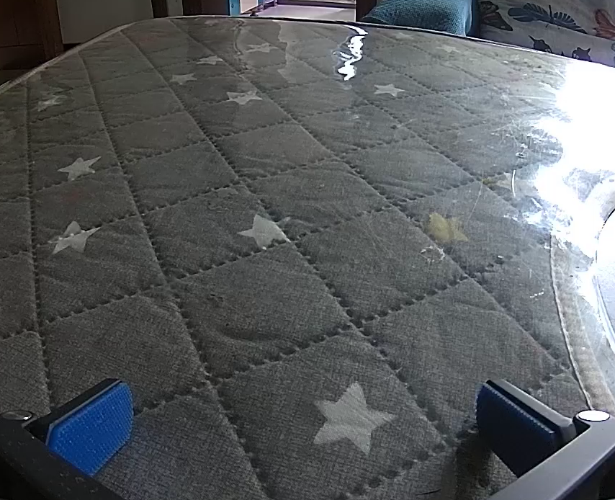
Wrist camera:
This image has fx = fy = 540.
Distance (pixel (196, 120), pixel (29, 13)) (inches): 105
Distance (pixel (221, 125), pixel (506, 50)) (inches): 12
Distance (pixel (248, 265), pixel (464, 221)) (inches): 4
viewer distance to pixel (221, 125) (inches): 12
